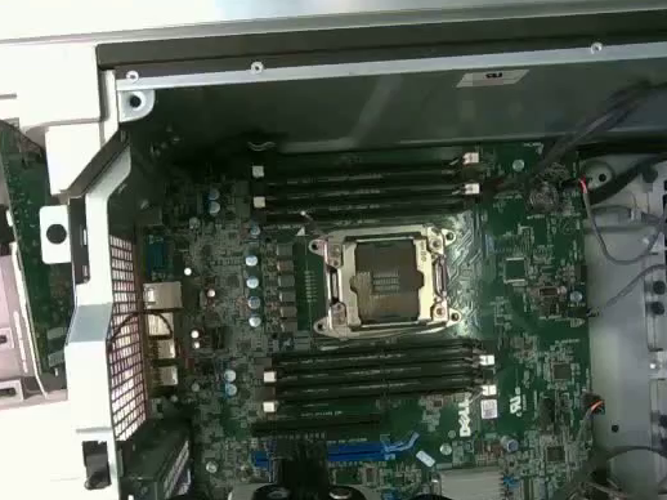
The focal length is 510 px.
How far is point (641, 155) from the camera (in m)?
0.370
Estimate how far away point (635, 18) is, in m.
0.200
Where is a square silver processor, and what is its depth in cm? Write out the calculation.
Pixel: (386, 273)
Opposite edges: (326, 285), (445, 277)
Apparent size = √((445 - 326)² + (285 - 277)²) = 119 px
Real size ≈ 8.3 cm
Distance = focal length · real size / apparent size = 510 · 8.3 / 119 = 35.6 cm
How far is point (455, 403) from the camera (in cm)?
35.5
